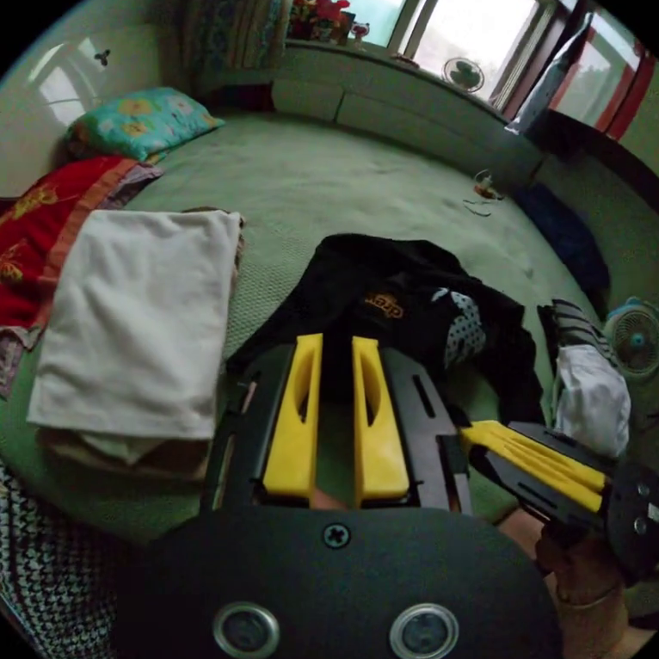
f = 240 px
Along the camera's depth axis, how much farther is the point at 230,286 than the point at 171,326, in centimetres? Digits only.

6.3

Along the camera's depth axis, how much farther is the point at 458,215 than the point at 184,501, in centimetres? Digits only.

55.2

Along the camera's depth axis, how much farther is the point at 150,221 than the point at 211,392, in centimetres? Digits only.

5.5

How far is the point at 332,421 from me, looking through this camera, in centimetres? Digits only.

31.0

